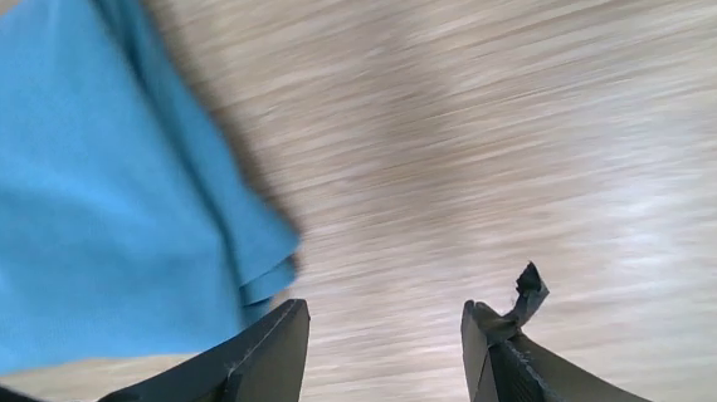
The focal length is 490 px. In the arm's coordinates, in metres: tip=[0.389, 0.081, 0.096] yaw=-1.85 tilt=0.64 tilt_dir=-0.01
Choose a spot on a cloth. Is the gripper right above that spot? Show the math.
Cloth: at (133, 244)
Going straight down, the gripper lands at: (419, 251)
Error right in the image ≈ -0.122 m
Error up in the image ≈ 0.004 m
Image right, in the arm's axes = (cos(yaw), sin(yaw)) = (cos(-1.85), sin(-1.85)) = (-0.276, -0.961)
Image up, in the arm's axes = (-sin(yaw), cos(yaw)) = (0.961, -0.276)
Move = error right · image right + error up · image up = -0.122 · (-0.276, -0.961) + 0.004 · (0.961, -0.276) = (0.038, 0.116) m
New position = tip + move = (0.389, 0.081) + (0.038, 0.116) = (0.427, 0.197) m
Length of the move = √(0.038² + 0.116²) = 0.122 m
Lined up (within 0.02 m)? 0.122 ≥ 0.02, so no
